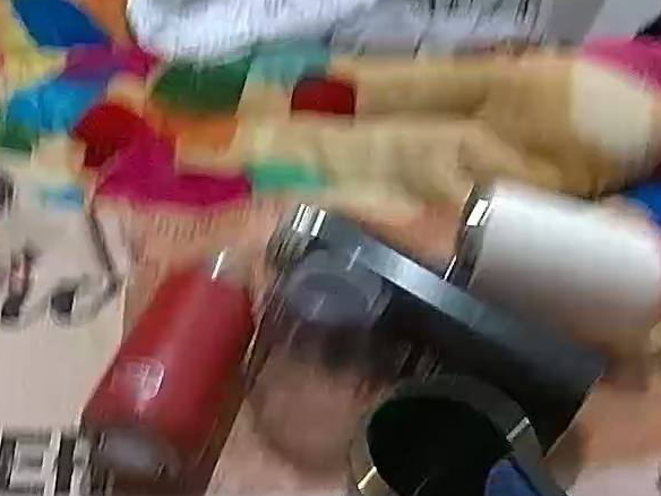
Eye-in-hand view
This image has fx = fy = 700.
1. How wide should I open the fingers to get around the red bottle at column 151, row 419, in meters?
0.061 meters
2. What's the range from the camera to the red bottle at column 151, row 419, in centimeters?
29.3 centimeters
